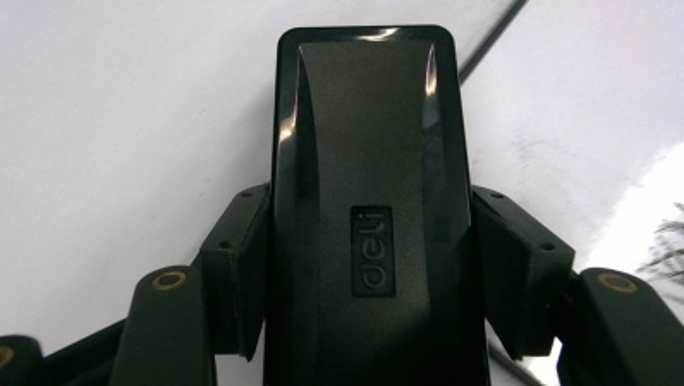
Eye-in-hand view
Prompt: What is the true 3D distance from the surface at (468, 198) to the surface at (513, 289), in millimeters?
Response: Just about 21 millimeters.

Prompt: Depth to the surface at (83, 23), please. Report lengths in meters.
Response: I'd say 0.158 meters.

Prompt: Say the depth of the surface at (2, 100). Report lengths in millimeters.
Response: Roughly 152 millimeters from the viewpoint.

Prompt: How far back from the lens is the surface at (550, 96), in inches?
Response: Its depth is about 5.0 inches.

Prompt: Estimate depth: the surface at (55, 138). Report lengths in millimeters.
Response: 144 millimeters, roughly.

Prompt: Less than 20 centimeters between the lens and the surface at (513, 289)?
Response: yes

